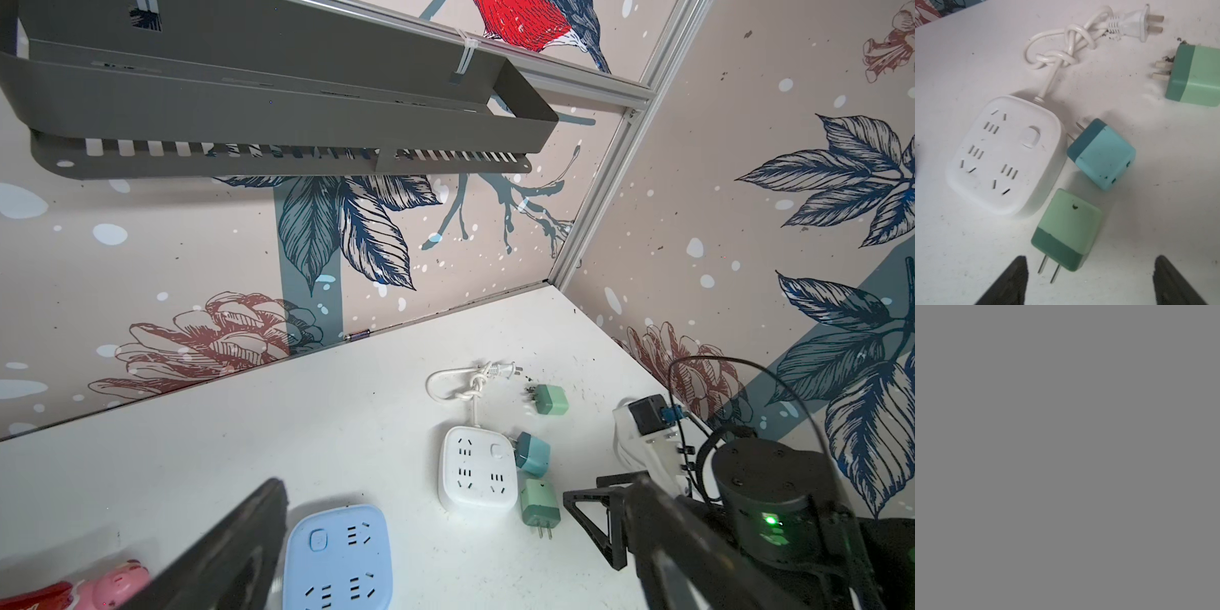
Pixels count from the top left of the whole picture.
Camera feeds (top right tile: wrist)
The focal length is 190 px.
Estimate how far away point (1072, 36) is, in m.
0.20
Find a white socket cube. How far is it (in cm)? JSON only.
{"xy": [1006, 157], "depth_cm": 16.5}
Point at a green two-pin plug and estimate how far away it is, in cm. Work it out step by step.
Position in the image: (1068, 230)
Edge pixels: (1037, 226), (1088, 253)
Apparent span = √((1088 − 1037)² + (253 − 226)²) = 58 px
Actual span ≈ 4.2 cm
Distance from the camera = focal length × actual span ÷ apparent span = 190 × 4.2 ÷ 58 = 13.8 cm
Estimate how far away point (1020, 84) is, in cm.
23.0
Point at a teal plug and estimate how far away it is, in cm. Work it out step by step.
Position in the image: (1102, 154)
Edge pixels: (1079, 135), (1123, 173)
Apparent span = √((1123 − 1079)² + (173 − 135)²) = 58 px
Actual span ≈ 4.6 cm
Distance from the camera = focal length × actual span ÷ apparent span = 190 × 4.6 ÷ 58 = 15.1 cm
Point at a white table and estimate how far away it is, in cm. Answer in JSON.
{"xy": [1201, 195], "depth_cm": 15.1}
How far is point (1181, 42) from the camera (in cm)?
20.0
